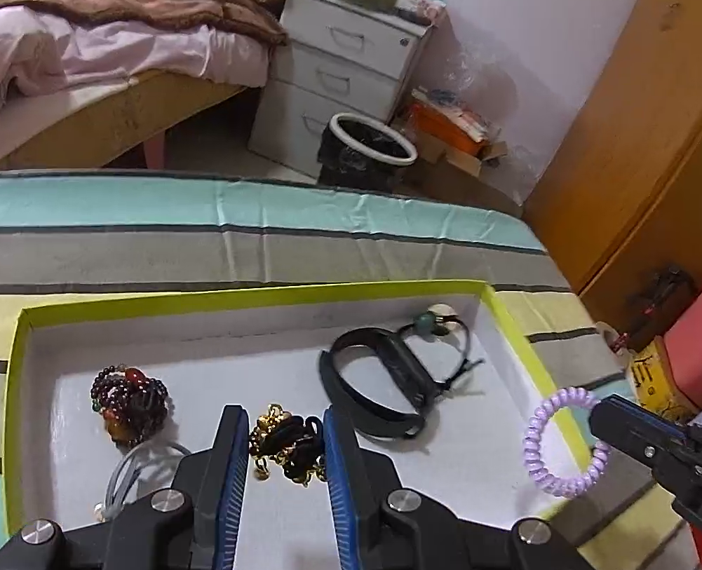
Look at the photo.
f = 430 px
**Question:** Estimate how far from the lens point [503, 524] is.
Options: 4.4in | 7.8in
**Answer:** 7.8in

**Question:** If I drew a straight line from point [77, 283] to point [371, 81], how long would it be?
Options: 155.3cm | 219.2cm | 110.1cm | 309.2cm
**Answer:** 110.1cm

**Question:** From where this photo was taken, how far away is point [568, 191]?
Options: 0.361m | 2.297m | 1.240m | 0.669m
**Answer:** 1.240m

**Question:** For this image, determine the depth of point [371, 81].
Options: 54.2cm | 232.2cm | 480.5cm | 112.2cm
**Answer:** 112.2cm

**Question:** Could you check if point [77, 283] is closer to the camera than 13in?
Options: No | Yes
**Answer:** Yes

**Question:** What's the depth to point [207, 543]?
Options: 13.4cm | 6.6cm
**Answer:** 6.6cm

